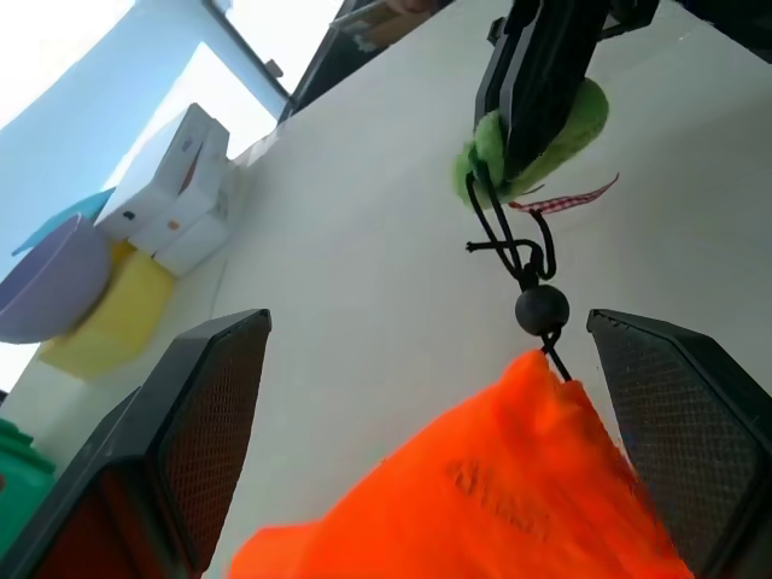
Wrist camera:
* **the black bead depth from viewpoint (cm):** 14.9
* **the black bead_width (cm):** 1.6
